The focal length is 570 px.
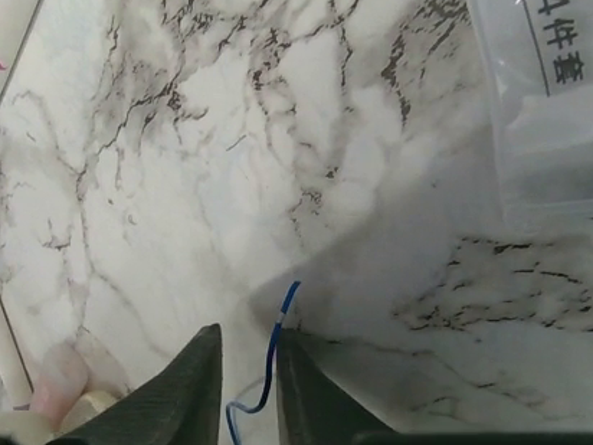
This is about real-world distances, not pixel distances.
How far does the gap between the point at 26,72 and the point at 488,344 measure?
6.58 inches

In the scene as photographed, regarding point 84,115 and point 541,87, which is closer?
point 541,87

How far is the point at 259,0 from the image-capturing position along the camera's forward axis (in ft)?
0.386

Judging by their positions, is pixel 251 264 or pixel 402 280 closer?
pixel 402 280

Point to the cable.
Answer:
(271, 349)

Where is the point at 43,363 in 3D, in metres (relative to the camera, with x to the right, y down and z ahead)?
(-0.122, 0.068, 0.262)

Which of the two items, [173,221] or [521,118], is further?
[173,221]

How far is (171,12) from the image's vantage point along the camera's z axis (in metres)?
0.135

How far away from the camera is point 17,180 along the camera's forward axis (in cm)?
22.5

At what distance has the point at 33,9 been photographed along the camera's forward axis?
170 mm

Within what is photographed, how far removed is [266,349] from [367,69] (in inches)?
3.35

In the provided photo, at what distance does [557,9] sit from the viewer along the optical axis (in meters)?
0.084

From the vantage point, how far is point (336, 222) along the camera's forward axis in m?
0.126

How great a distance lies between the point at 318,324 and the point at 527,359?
0.051 m

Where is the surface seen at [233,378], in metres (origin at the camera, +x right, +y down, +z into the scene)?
(-0.020, 0.049, 0.175)

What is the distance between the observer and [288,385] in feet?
0.331

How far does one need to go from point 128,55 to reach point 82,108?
33mm

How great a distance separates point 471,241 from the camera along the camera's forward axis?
10.6 cm
